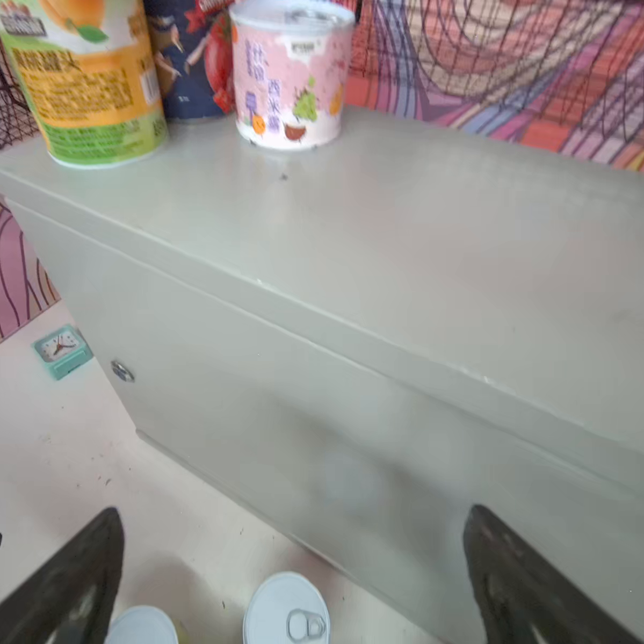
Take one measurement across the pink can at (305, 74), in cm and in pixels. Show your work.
True size ≈ 7.0 cm
Edges: (233, 74), (347, 74)
Apparent size = 347 - 233 = 114 px
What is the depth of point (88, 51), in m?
0.177
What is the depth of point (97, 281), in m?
0.241
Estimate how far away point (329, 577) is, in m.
0.385
